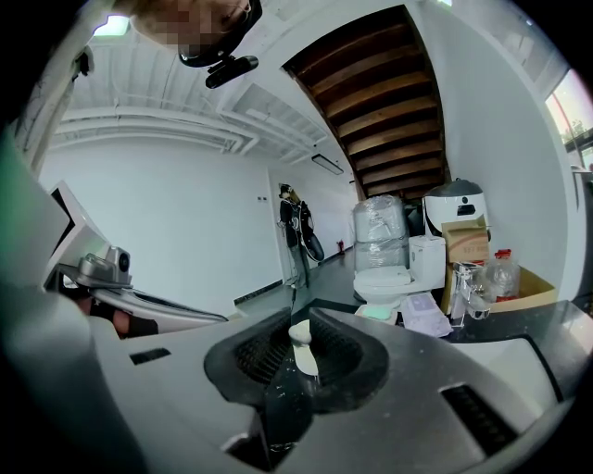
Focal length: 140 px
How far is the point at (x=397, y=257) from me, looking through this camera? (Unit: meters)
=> roughly 1.14 m
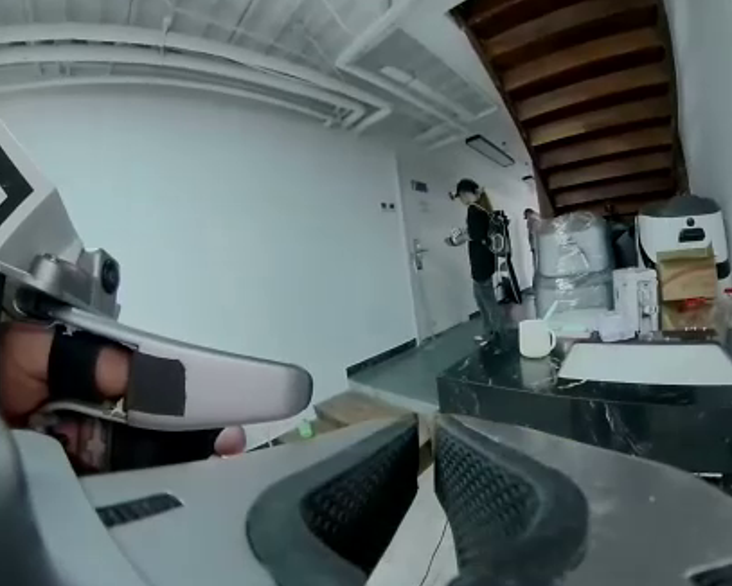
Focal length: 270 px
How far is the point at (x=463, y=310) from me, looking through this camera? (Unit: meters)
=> roughly 3.42 m
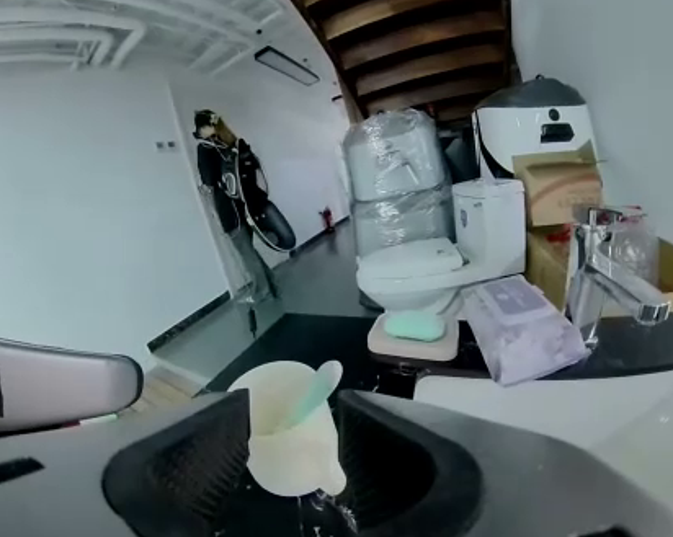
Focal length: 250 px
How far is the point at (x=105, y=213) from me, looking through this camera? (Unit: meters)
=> roughly 1.19 m
